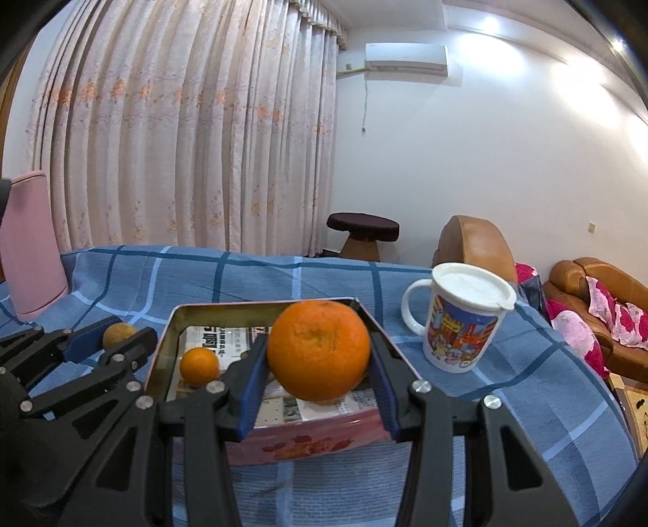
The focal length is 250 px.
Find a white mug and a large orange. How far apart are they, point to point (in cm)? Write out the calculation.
White mug: pixel (471, 300), depth ≈ 19.0 cm
Large orange: pixel (318, 343), depth ≈ 9.4 cm
Gap in the image plane ≈ 13.8 cm
Depth gap = 19.0 − 9.4 = 9.6 cm
Straight-line distance = √(gap in the image plane² + depth gap²) = √(13.8² + 9.6²) = 16.8 cm
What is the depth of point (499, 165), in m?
1.625
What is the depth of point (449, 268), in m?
0.252
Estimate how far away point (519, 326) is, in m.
0.230
